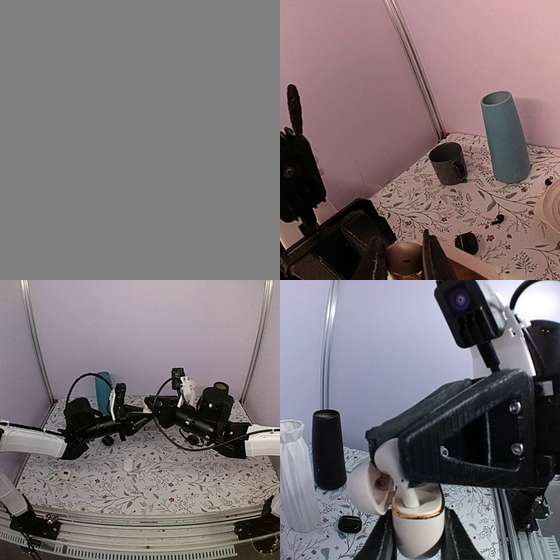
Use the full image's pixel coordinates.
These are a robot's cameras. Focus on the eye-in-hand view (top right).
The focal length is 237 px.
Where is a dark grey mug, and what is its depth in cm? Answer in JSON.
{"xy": [449, 162], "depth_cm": 57.3}
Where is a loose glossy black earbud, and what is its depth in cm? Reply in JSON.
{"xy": [498, 220], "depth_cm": 44.0}
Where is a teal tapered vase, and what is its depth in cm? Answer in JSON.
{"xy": [505, 137], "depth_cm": 47.3}
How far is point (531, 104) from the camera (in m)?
0.562
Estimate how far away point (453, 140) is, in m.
0.823
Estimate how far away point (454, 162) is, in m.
0.570
